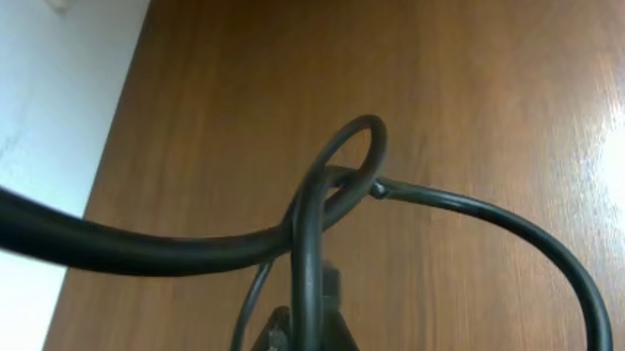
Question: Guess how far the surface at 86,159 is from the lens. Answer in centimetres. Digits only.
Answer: 60.3

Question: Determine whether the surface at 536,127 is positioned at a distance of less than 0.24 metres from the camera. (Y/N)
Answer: N

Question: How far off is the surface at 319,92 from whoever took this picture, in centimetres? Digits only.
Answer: 58.0

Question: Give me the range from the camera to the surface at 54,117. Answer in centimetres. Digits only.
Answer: 55.8

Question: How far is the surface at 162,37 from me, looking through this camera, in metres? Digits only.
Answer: 0.715

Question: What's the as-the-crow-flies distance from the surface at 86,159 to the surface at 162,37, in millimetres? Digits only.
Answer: 228

